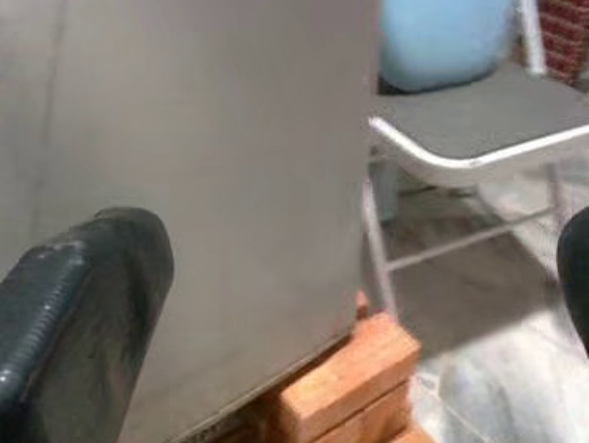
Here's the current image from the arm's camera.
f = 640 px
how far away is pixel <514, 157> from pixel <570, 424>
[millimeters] 446 millimeters
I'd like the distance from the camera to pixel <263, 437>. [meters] 0.954 meters
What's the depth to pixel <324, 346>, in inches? 33.6 inches
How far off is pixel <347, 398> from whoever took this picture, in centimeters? 84.5 centimeters
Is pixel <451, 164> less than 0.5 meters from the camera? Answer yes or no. no
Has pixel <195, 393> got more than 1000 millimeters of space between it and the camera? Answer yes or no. no
